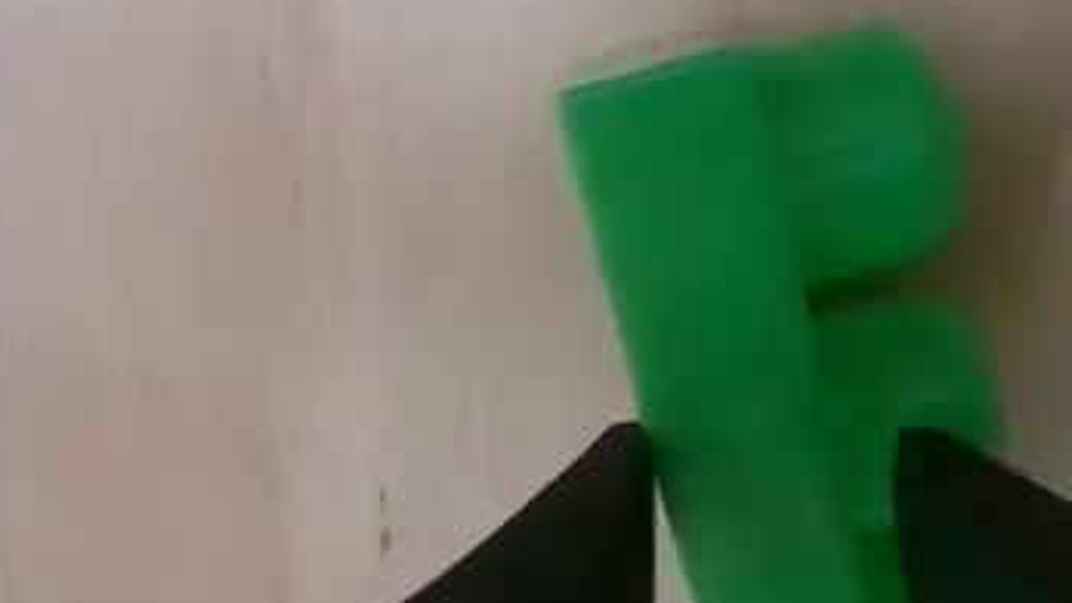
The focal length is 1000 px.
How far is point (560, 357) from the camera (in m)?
0.124
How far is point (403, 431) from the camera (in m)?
0.129
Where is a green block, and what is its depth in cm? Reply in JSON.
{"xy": [764, 156], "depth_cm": 9.0}
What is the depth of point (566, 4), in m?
0.109
